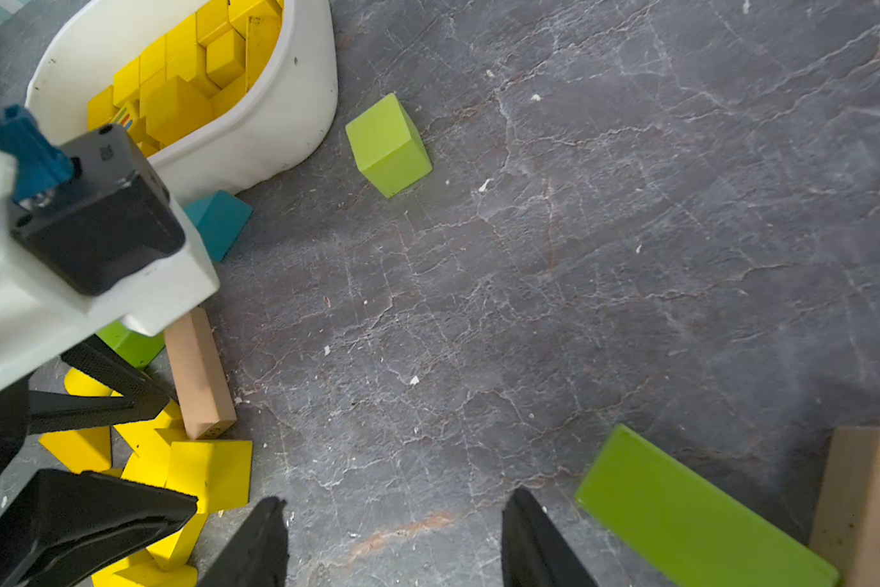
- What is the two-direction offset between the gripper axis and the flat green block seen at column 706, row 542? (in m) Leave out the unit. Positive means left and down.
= -0.091, 0.030
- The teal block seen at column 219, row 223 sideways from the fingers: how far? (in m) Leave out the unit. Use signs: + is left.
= 0.107
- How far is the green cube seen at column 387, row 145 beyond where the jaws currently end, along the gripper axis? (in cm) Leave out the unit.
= 15.2
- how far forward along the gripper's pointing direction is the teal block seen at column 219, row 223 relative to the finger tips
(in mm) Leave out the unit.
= 191
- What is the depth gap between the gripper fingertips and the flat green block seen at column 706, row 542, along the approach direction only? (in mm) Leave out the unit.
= 18
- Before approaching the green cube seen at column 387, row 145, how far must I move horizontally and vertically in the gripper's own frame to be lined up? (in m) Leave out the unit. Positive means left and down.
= 0.002, -0.051
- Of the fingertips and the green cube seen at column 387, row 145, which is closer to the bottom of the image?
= the fingertips
